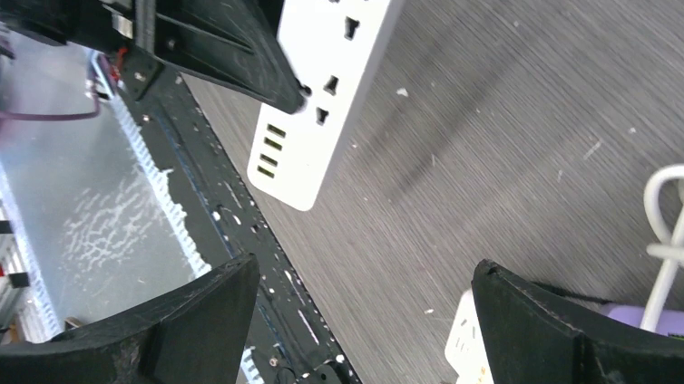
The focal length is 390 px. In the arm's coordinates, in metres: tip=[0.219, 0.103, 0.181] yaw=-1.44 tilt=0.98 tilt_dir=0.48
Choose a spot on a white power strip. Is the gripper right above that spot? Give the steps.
White power strip: pixel (335, 30)
Going straight down, the gripper lands at: (470, 247)
Error right in the picture ≈ -0.033 m
Error up in the picture ≈ 0.112 m
Picture right, in the arm's axes = (cos(yaw), sin(yaw)) = (cos(-1.44), sin(-1.44)) = (0.130, -0.991)
Picture up, in the arm's axes = (-sin(yaw), cos(yaw)) = (0.991, 0.130)
Move = error right · picture right + error up · picture up = -0.033 · (0.130, -0.991) + 0.112 · (0.991, 0.130) = (0.107, 0.047) m
New position = tip + move = (0.219, 0.103) + (0.107, 0.047) = (0.326, 0.150) m
Length of the move = √(0.107² + 0.047²) = 0.117 m
Lined up (within 0.02 m)? 0.117 ≥ 0.02, so no
